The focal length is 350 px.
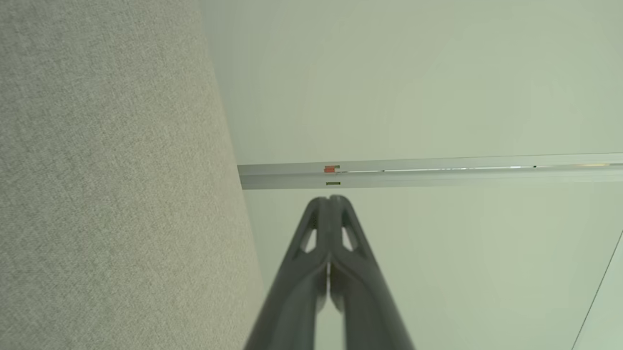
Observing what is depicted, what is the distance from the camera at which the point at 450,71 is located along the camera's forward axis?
0.693 metres

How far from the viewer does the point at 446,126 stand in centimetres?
74.7

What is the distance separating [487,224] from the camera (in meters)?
0.862

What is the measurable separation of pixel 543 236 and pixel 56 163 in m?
1.011

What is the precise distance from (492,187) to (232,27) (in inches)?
26.40

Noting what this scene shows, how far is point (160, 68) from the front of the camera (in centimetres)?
27.8

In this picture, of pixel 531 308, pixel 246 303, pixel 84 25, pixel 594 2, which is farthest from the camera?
pixel 531 308

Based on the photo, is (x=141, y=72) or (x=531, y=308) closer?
(x=141, y=72)

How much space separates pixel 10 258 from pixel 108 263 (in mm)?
62

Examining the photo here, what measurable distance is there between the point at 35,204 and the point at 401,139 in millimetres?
697

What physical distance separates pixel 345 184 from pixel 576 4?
22.24 inches

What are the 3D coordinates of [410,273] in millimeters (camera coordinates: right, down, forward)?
(279, 277, 960)

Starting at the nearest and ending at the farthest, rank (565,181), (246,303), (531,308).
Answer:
(246,303)
(565,181)
(531,308)

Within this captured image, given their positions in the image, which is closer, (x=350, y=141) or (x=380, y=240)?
(x=350, y=141)

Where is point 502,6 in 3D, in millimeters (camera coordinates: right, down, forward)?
(348, -307, 629)

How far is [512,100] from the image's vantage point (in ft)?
2.322

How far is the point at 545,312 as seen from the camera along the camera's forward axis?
3.257ft

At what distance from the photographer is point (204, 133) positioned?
0.358 meters

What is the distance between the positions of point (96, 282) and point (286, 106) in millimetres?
594

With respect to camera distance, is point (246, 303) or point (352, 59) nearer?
point (246, 303)

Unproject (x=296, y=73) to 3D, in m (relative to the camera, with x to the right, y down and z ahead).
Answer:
(-0.030, -0.206, 0.716)

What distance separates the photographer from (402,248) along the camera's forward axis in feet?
3.010

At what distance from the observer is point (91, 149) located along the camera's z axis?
202 mm
